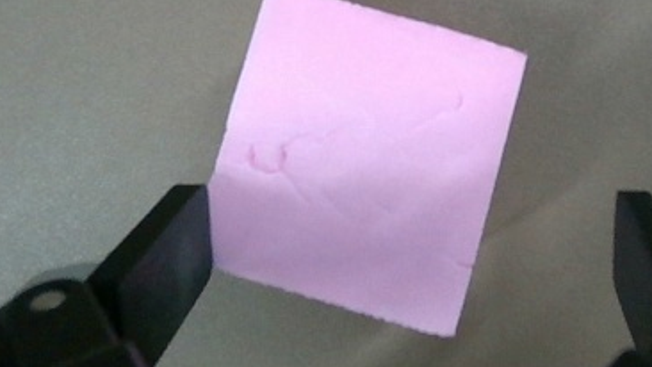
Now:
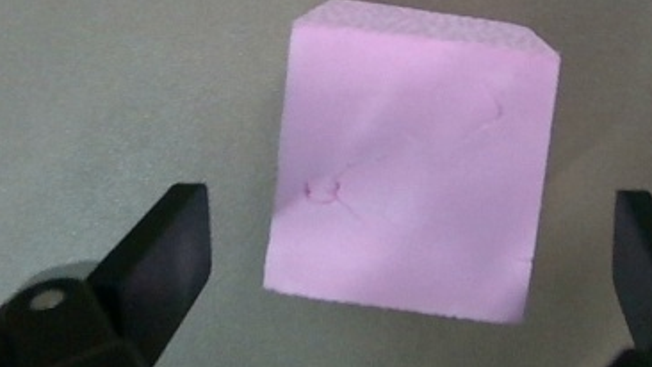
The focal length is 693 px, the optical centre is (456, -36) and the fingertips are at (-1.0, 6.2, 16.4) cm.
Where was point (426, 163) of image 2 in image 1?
[378, 143]
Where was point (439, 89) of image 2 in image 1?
[402, 69]
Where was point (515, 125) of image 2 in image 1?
[474, 118]
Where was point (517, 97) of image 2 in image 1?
[479, 88]
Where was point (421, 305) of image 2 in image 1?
[348, 300]
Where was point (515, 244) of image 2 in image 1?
[457, 246]
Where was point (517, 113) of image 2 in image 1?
[477, 104]
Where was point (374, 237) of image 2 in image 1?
[312, 217]
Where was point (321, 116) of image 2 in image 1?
[279, 80]
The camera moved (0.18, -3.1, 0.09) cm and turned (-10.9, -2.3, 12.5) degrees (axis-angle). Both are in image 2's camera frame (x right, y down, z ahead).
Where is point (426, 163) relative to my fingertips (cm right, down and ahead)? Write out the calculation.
In image 1: (378, 143)
Lens distortion: small
With the camera's turn undone = (378, 143) rotated by (10.9, 2.3, -12.5) degrees = (433, 17)
Shift in y = 17 - 163 = -146 px
Pixels from centre = 17 - (-36) = 53 px
Depth = (focal length * move down - pixels from centre * move ahead) / shift = (693 * (-3.1) - 53 * 0.09) / (-146) = (-2148.3 - 4.77) / (-146) = -2153.07 / (-146) = 14.7 cm
Right of the camera = (x - centre x) * depth / focal length = (426 - 456) * 14.7 / 693 = -0.6 cm
Down from the camera = (y - centre y) * depth / focal length = (163 - (-36)) * 14.7 / 693 = 4.2 cm
Offset = (right, down, depth) - fingertips = (-0.6, 4.2, 14.7) - (-1.0, 6.2, 16.4) = (0.4, -2.0, -1.7) cm
Would the fingertips close on that exact spot? no
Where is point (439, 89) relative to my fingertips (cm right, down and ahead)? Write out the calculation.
In image 1: (402, 69)
Lens distortion: small
With the camera's turn undone = (402, 69) rotated by (10.9, 2.3, -12.5) degrees = (440, -57)
Shift in y = -57 - 89 = -146 px
Pixels from centre = -57 - (-36) = -21 px
Depth = (focal length * move down - pixels from centre * move ahead) / shift = (693 * (-3.1) - (-21) * 0.09) / (-146) = (-2148.3 - (-1.89)) / (-146) = -2146.41 / (-146) = 14.7 cm
Right of the camera = (x - centre x) * depth / focal length = (439 - 456) * 14.7 / 693 = -0.4 cm
Down from the camera = (y - centre y) * depth / focal length = (89 - (-36)) * 14.7 / 693 = 2.7 cm
Offset = (right, down, depth) - fingertips = (-0.4, 2.7, 14.7) - (-1.0, 6.2, 16.4) = (0.6, -3.5, -1.7) cm
Would the fingertips close on that exact spot? no
